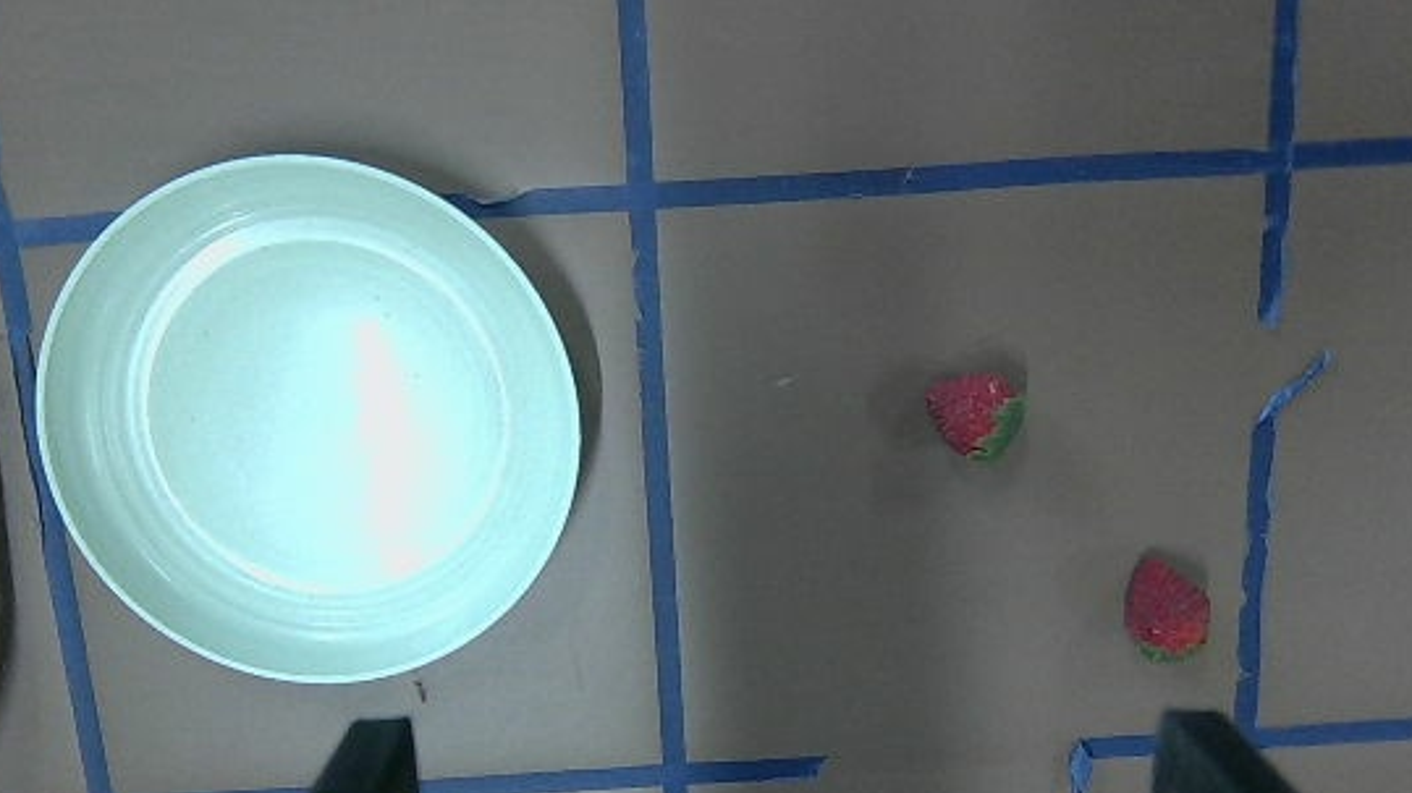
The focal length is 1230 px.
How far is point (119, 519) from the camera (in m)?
0.465
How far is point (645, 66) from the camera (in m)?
0.444
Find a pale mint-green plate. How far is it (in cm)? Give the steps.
Location: (310, 414)
Edges: (40, 420), (577, 420)
Apparent span = 577 − 40 = 537 px
Actual span ≈ 19.7 cm
Distance = focal length × actual span ÷ apparent span = 1230 × 19.7 ÷ 537 = 45.1 cm
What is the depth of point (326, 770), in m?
0.129
